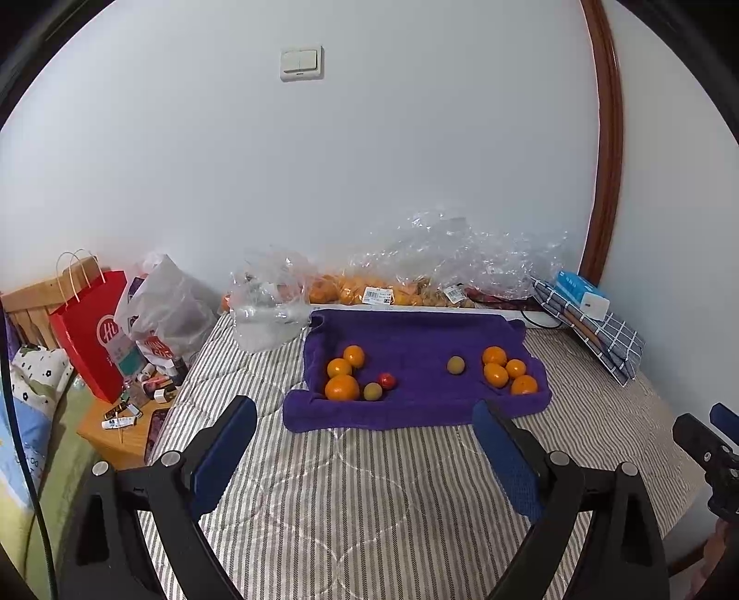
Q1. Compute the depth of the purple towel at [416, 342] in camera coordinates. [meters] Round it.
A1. 0.48 m

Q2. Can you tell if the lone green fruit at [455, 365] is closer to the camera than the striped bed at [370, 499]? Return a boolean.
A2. false

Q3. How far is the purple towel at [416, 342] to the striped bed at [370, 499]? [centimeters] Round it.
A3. 28 cm

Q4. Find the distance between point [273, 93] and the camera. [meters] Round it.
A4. 0.42 m

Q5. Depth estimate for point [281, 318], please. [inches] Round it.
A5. 17 in

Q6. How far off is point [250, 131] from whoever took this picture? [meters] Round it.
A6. 0.46 m

